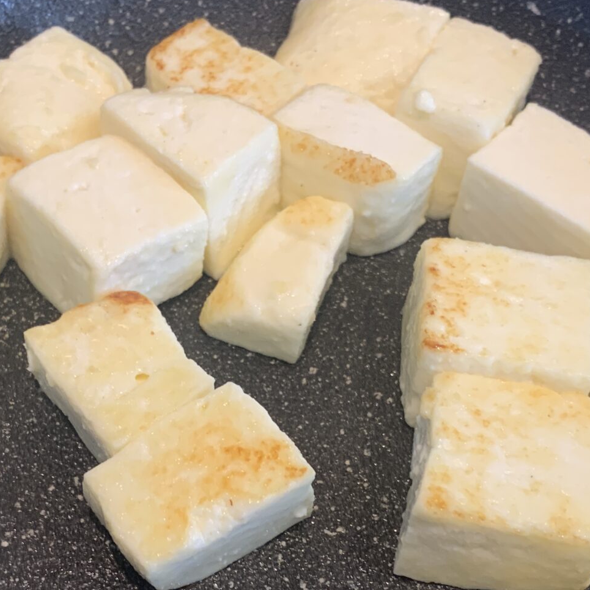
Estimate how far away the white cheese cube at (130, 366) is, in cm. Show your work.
Edge pixels: (75, 306), (151, 425)
True size ≈ 2.8 cm
Apparent size = √((151 − 75)² + (425 − 306)²) = 141 px
Focal length ≈ 1170 px
Depth = focal length × true size ÷ apparent size = 1170 × 2.8 ÷ 141 = 23.2 cm
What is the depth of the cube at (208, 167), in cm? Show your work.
Edge pixels: (104, 101), (226, 268)
True size ≈ 4.1 cm
Apparent size = √((226 − 104)² + (268 − 101)²) = 207 px
Depth = focal length × true size ÷ apparent size = 1170 × 4.1 ÷ 207 = 23.2 cm
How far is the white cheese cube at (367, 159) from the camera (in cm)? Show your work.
Edge pixels: (274, 119), (425, 218)
True size ≈ 3.9 cm
Apparent size = √((425 − 274)² + (218 − 119)²) = 181 px
Depth = focal length × true size ÷ apparent size = 1170 × 3.9 ÷ 181 = 25.2 cm
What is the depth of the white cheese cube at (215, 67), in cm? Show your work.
Edge pixels: (149, 51), (303, 85)
True size ≈ 3.6 cm
Apparent size = √((303 − 149)² + (85 − 51)²) = 158 px
Depth = focal length × true size ÷ apparent size = 1170 × 3.6 ÷ 158 = 26.7 cm
